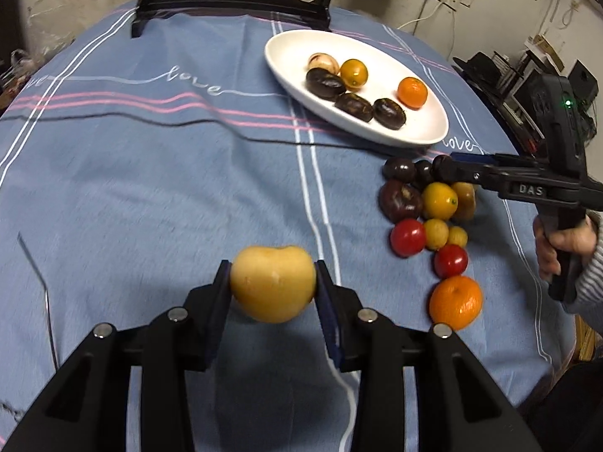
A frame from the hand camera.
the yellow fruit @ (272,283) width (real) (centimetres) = 4
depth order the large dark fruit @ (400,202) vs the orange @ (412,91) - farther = orange
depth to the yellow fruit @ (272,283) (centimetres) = 10
